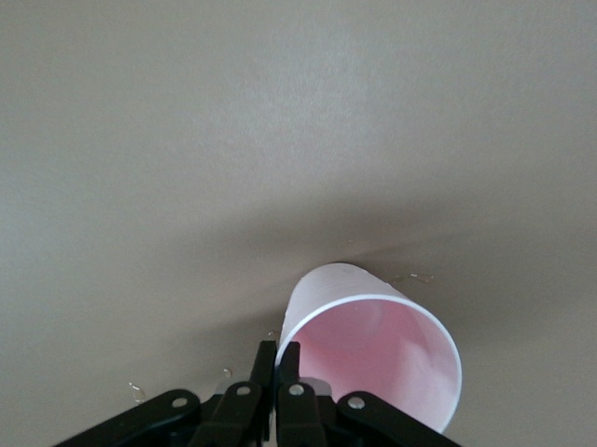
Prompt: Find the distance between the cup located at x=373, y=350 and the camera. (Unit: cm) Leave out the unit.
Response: 21.6

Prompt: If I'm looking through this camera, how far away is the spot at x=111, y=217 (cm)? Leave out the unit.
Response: 22.0

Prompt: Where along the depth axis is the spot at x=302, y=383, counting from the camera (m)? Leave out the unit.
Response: 0.123

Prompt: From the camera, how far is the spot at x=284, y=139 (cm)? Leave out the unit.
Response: 20.7

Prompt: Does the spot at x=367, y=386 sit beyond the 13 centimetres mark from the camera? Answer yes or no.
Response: Yes

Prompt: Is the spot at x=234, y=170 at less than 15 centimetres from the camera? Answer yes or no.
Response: No

